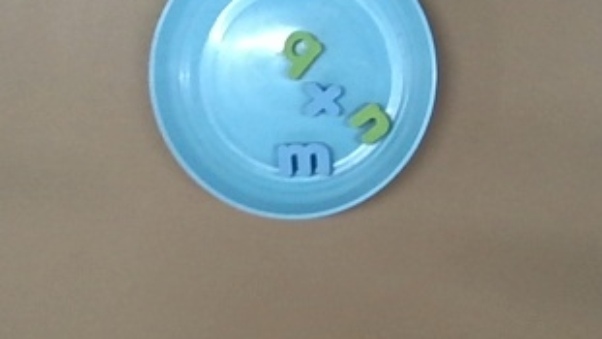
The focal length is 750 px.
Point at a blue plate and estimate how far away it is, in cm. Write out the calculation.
Location: (291, 66)
Edges: (150, 73), (436, 73)
Span in the image = 436 - 150 = 286 px
True span ≈ 19.9 cm
Distance = focal length · true span / span in the image = 750 · 19.9 / 286 = 52.2 cm
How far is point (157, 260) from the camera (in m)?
0.568
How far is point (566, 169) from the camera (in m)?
0.522
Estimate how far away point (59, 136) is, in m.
0.569
